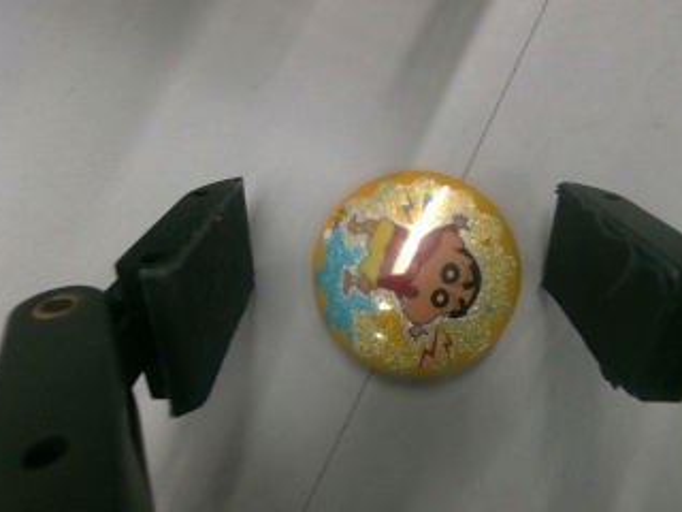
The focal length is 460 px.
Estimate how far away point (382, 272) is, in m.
0.096
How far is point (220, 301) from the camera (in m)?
0.079
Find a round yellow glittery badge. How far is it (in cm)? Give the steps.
Position in the image: (416, 265)
Endpoints: (331, 219), (504, 328)
Span in the image = √((504 - 331)² + (328 - 219)²) = 204 px
True span ≈ 4.3 cm
Depth = focal length × true span / span in the image = 460 × 4.3 / 204 = 9.7 cm
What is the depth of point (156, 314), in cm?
6.4
